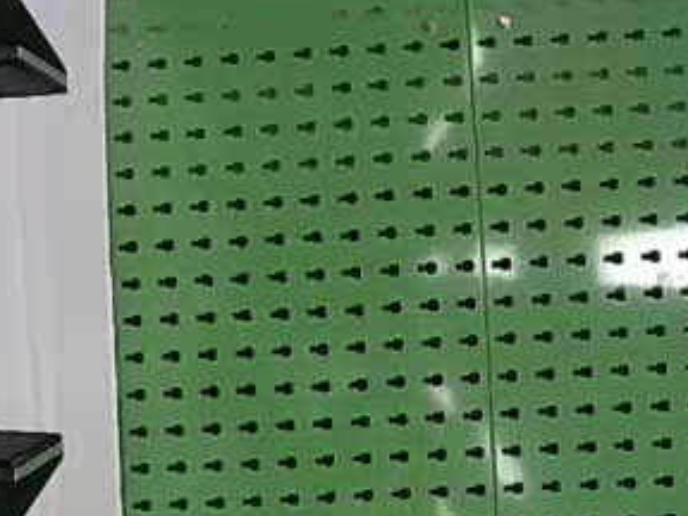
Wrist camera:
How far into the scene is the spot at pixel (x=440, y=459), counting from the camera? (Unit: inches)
27.6 in.
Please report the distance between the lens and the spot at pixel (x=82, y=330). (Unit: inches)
25.7 in.
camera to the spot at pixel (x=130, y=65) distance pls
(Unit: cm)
68.6 cm.
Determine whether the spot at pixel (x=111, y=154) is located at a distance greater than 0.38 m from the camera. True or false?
True.
